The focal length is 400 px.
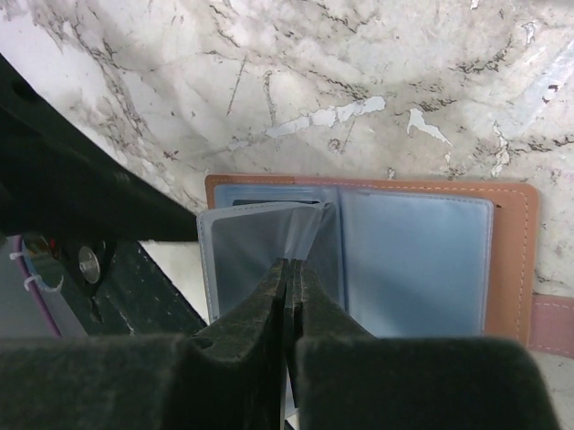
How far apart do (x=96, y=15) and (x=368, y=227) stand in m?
0.235

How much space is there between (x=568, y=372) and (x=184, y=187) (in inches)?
8.20

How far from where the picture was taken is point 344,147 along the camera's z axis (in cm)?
17.2

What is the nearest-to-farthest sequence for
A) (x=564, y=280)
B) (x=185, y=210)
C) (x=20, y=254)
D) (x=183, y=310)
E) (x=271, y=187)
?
(x=564, y=280)
(x=185, y=210)
(x=271, y=187)
(x=183, y=310)
(x=20, y=254)

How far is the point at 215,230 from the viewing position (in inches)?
5.43

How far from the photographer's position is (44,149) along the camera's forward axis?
0.140 m

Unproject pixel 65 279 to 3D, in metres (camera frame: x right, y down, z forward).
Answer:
(-0.197, 0.057, 0.362)

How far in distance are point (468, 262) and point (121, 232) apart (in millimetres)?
135

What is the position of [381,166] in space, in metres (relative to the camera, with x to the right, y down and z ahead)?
(0.040, -0.020, 0.163)

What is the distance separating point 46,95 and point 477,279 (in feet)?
1.130

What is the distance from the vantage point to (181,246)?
10.06 inches

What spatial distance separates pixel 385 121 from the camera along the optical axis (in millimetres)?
158

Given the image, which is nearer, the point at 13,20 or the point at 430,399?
the point at 430,399

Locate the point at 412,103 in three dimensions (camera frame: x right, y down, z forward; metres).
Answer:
(0.048, -0.043, 0.150)

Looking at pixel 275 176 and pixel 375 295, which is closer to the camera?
pixel 375 295

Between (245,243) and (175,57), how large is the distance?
137 mm

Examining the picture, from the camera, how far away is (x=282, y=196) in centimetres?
18.7

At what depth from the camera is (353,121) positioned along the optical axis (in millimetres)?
167

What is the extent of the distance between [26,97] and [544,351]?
204mm

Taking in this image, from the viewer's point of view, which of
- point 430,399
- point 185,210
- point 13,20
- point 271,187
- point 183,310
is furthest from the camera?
point 13,20

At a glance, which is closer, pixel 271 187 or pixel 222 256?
pixel 222 256

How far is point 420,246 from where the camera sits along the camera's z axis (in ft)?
0.492

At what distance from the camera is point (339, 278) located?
0.569 ft
